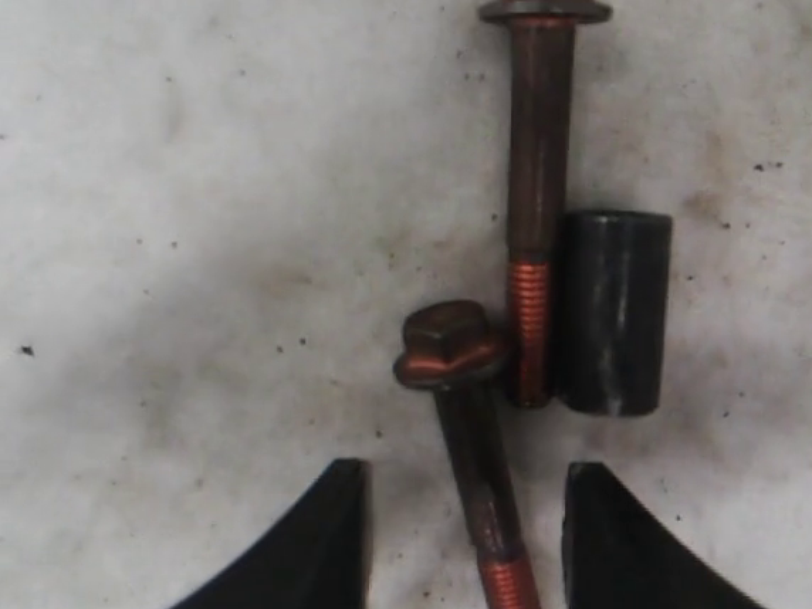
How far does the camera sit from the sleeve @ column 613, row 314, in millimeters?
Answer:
115 millimeters.
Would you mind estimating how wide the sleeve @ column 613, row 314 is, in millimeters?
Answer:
That'd be about 18 millimeters.
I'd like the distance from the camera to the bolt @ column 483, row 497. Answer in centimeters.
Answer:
It's about 12.5 centimeters away.
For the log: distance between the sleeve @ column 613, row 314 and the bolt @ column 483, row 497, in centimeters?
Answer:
Straight line: 4.0 centimeters.
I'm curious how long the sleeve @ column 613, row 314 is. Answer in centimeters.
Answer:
Around 3.4 centimeters, longest side.
